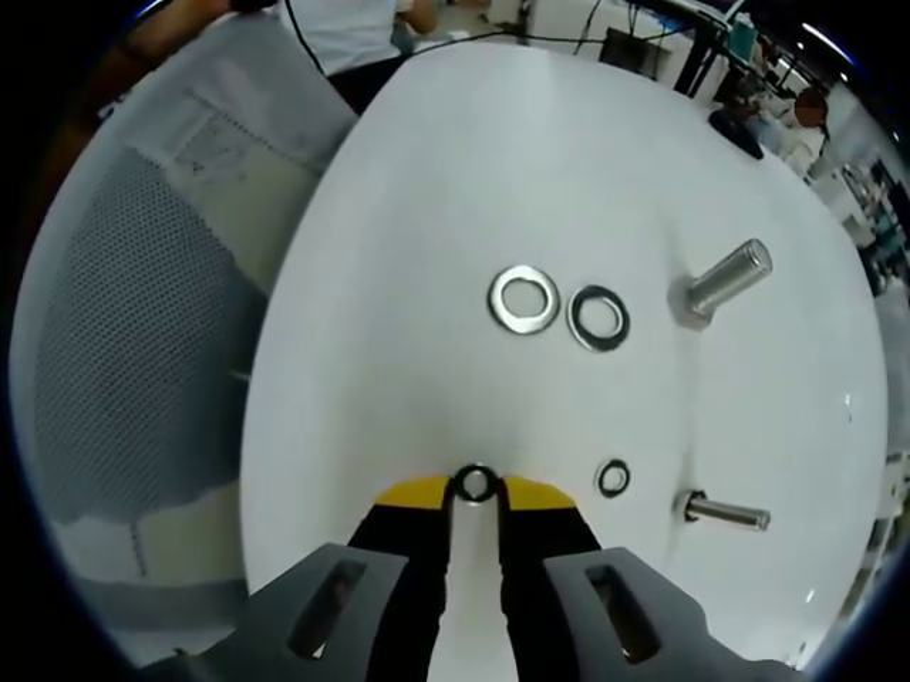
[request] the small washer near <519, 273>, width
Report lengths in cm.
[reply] 3.5 centimetres
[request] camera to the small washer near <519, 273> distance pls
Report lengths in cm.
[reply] 14.6 centimetres
